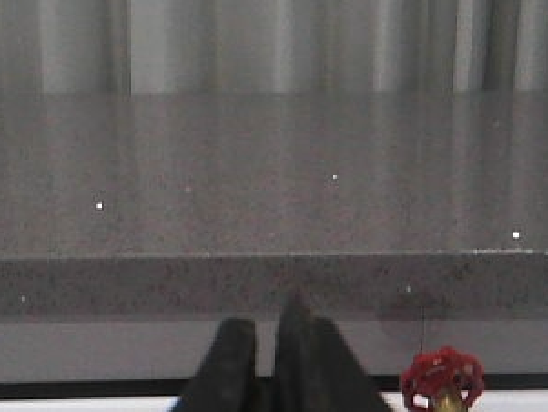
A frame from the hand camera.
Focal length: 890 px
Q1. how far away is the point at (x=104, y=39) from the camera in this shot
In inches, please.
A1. About 45.9 in

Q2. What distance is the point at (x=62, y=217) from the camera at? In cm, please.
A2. About 64.2 cm

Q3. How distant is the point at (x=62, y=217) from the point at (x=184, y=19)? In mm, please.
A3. About 574 mm

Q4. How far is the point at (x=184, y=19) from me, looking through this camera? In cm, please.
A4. About 115.7 cm

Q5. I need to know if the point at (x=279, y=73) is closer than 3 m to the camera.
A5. Yes

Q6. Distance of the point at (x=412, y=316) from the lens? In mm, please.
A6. About 584 mm

